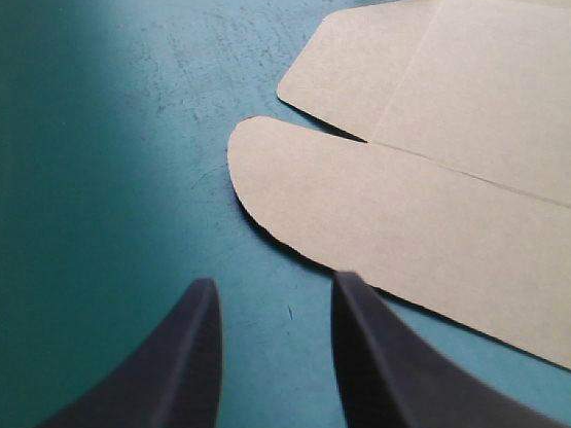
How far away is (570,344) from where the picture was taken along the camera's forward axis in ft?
0.876

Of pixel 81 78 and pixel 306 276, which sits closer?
pixel 306 276

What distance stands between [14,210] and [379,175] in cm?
25.4

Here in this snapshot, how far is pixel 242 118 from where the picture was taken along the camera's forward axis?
15.56 inches

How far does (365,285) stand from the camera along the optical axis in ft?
0.363

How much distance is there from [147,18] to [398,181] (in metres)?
0.324

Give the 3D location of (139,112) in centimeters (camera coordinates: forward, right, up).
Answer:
(41.1, -12.0, 8.3)

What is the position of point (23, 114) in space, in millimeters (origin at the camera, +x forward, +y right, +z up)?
(421, -221, 84)

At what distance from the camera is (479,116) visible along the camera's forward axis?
374mm

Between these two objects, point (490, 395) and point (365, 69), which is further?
point (365, 69)

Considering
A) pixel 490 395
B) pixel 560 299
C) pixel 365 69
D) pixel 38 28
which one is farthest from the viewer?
pixel 38 28

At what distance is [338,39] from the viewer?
451 mm

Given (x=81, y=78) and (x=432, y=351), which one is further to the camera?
(x=81, y=78)

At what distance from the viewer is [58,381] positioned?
275 millimetres

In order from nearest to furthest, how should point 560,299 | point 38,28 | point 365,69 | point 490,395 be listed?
point 490,395, point 560,299, point 365,69, point 38,28

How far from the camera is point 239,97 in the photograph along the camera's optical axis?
41.3cm

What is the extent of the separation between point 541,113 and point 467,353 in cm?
19.7

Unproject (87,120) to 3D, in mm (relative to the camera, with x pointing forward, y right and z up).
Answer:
(410, -162, 76)

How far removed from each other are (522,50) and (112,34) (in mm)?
374

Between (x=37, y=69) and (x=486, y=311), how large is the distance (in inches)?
16.76

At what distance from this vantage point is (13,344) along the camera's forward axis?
0.290 metres

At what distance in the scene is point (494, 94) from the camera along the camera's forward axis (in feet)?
1.272

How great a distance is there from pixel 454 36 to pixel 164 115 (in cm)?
25.7
